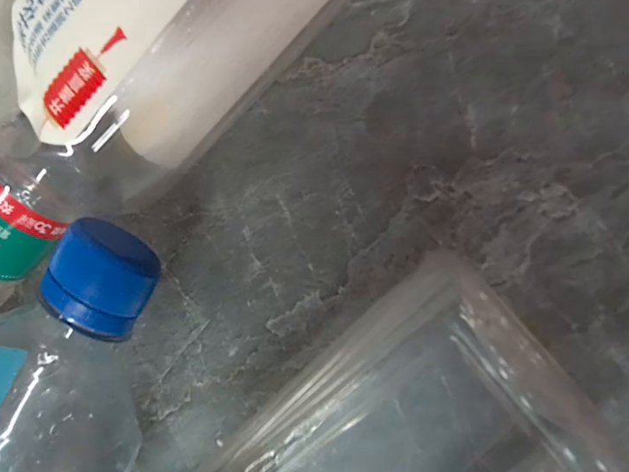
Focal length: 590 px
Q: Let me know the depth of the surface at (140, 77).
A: Approx. 5.6 inches
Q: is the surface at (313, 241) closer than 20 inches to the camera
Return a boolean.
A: True
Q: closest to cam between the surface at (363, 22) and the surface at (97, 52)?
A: The surface at (97, 52)
